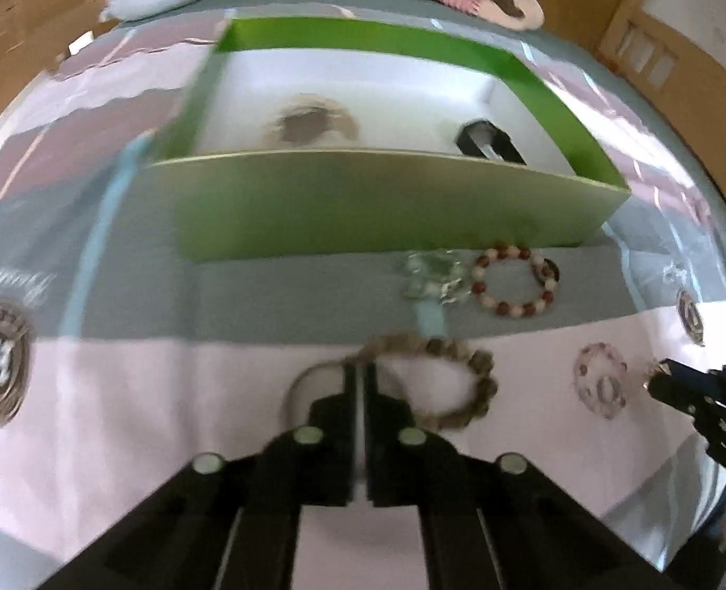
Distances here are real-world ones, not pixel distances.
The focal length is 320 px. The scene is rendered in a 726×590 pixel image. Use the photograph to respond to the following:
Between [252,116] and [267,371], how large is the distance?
0.20 meters

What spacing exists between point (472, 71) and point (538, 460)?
342mm

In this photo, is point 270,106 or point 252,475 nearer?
point 252,475

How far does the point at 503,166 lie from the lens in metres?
0.13

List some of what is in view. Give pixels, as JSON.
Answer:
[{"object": "brown bead bracelet", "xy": [443, 382]}]

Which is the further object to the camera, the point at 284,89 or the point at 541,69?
the point at 541,69

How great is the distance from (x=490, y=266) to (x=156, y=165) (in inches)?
7.39

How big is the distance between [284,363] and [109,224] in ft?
0.50

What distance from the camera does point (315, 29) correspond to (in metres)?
0.21

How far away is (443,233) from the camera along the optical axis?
0.575ft

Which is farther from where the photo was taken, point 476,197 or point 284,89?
point 284,89

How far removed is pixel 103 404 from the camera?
11.6 centimetres

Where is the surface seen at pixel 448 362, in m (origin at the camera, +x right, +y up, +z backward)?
(0.044, -0.035, -0.160)

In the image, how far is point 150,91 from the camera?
9.11 inches

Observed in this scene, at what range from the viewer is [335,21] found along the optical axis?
0.663ft

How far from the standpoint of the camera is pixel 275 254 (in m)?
0.17

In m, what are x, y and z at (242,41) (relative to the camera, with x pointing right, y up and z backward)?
(-0.104, 0.219, -0.202)

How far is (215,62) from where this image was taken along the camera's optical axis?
16.4 centimetres
